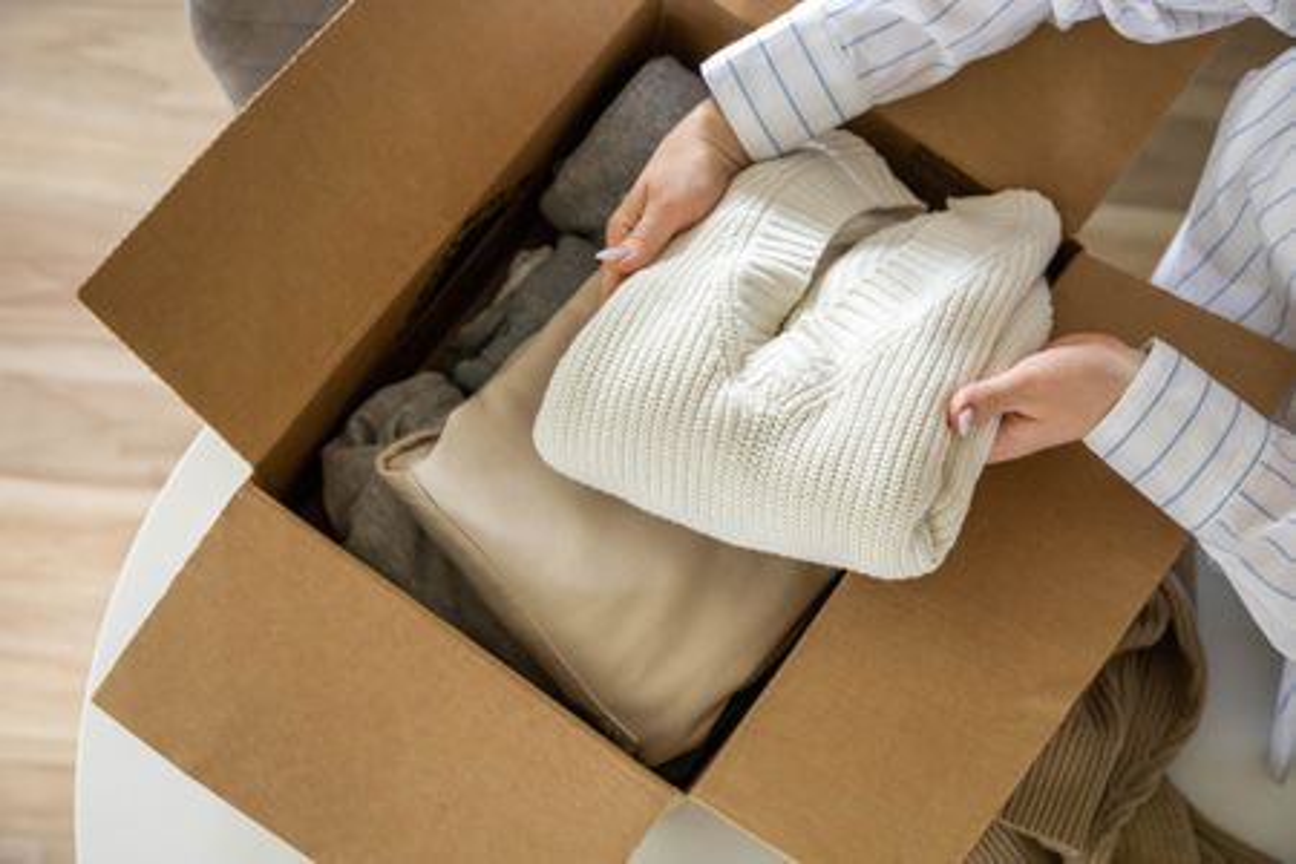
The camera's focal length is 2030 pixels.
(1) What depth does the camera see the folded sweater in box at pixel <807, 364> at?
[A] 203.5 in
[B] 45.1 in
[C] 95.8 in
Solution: [B] 45.1 in
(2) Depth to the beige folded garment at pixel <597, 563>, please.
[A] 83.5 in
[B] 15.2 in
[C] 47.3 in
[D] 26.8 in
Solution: [C] 47.3 in
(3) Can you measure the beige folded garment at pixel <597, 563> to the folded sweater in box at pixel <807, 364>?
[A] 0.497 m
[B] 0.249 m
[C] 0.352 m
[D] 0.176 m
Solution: [D] 0.176 m
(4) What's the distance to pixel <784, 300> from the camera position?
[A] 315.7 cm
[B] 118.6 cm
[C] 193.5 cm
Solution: [B] 118.6 cm
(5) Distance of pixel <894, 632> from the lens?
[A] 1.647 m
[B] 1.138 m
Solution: [B] 1.138 m
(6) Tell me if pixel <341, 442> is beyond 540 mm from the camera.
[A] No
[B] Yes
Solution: [B] Yes
